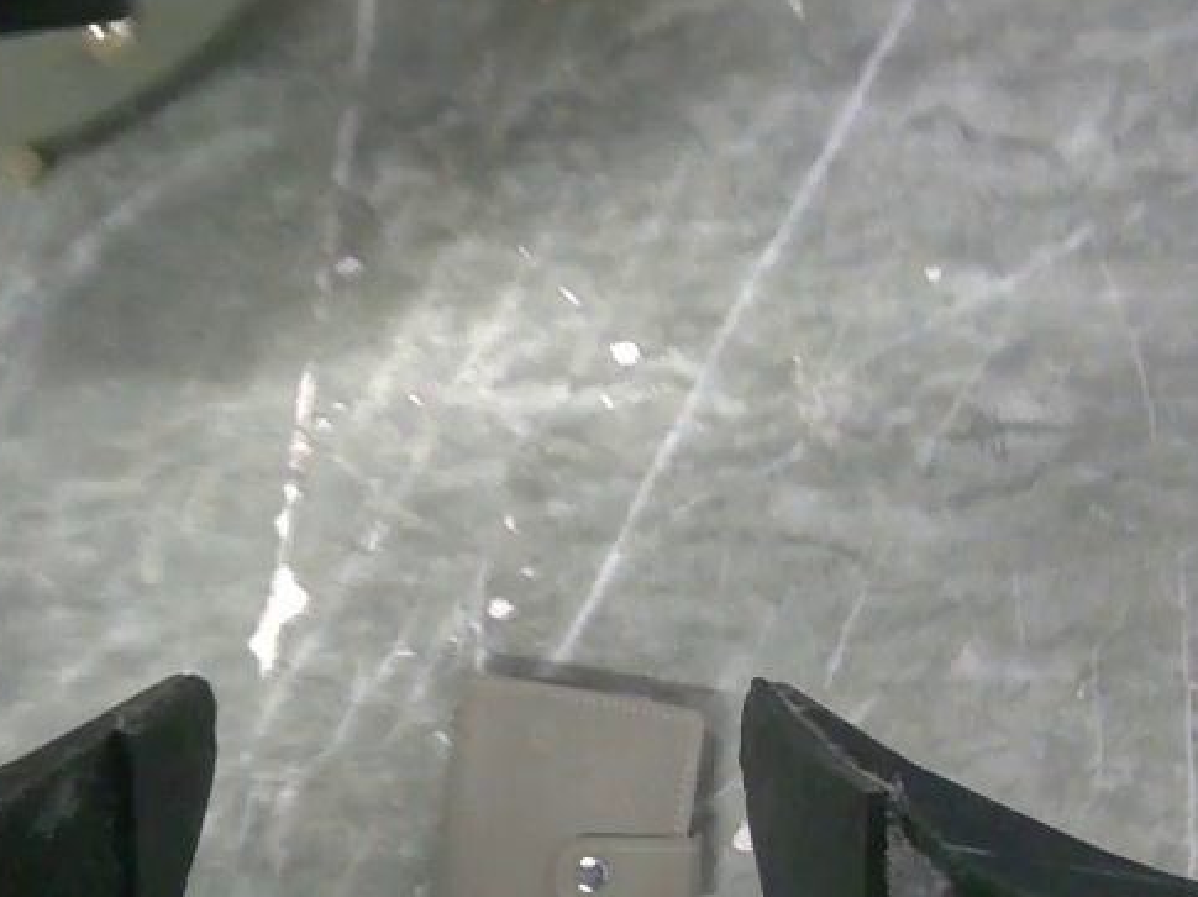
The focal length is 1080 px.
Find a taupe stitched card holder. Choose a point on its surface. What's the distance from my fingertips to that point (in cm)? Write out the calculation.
Where the fingertips would meet: pixel (474, 710), depth: about 14.9 cm
Taupe stitched card holder: pixel (564, 883), depth: about 31.8 cm
Ahead = object depth - fingertip depth = 31.8 - 14.9 = 16.9 cm
Right of the fingertips: about 2.0 cm
Down from the fingertips: about 7.2 cm
Straight-line distance = sqrt(ahead^2 + right^2 + down^2) = sqrt(16.9^2 + 2.0^2 + 7.2^2) = 18.5 cm
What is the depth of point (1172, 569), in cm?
29.9
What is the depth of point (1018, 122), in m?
0.331
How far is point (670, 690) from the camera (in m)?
0.335
